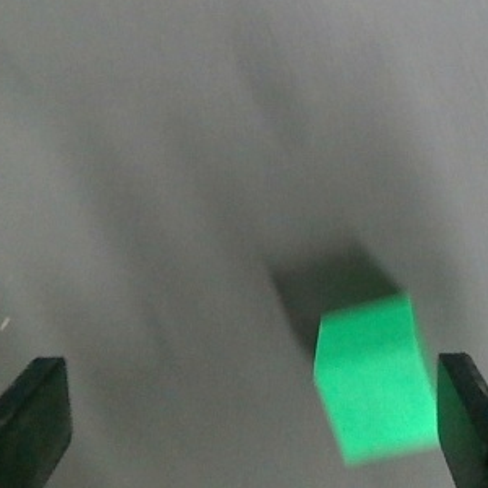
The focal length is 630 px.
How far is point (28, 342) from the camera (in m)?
0.246
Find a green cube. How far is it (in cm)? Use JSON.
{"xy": [374, 379], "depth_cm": 20.3}
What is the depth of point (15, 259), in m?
0.238
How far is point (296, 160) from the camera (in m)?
0.223
